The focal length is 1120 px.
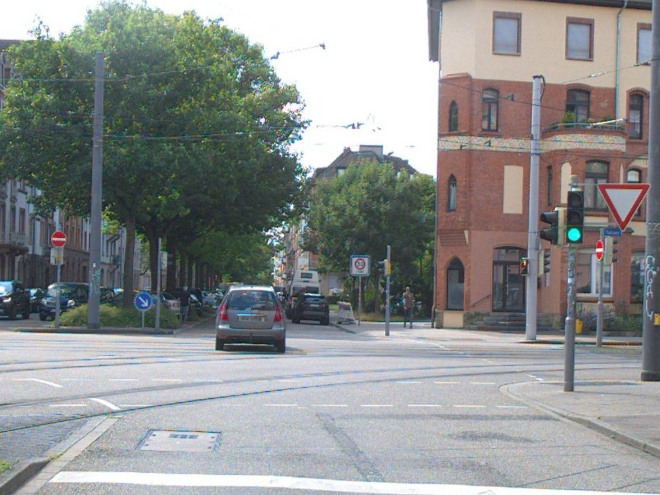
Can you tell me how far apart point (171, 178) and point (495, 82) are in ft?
49.9

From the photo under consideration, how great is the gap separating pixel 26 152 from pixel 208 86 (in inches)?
305

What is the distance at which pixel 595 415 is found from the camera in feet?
46.8

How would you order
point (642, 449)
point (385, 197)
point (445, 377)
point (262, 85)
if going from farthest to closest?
1. point (385, 197)
2. point (262, 85)
3. point (445, 377)
4. point (642, 449)

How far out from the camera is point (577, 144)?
49.3 meters

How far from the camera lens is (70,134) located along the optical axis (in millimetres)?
42594

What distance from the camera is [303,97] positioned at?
200ft

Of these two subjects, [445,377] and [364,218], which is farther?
[364,218]

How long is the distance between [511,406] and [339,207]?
190 ft

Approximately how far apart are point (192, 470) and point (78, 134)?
3504 cm

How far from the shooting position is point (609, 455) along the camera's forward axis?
11174mm

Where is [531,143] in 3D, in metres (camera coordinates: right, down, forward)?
(7.52, -3.69, 42.08)

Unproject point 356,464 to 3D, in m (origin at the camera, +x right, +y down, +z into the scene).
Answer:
(0.23, 1.85, 9.94)

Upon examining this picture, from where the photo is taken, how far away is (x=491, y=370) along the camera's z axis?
22.6m

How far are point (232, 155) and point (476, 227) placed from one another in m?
11.3

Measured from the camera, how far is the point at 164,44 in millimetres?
45210

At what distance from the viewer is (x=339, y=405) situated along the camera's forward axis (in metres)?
15.0

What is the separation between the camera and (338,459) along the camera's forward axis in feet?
33.6

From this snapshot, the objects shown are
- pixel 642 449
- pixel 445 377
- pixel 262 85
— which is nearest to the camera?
pixel 642 449

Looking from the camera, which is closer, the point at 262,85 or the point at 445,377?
the point at 445,377

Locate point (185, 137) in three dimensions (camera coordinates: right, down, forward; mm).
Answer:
(-6399, -4612, 49322)

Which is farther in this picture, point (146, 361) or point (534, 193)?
point (534, 193)

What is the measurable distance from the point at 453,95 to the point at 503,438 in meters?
39.4
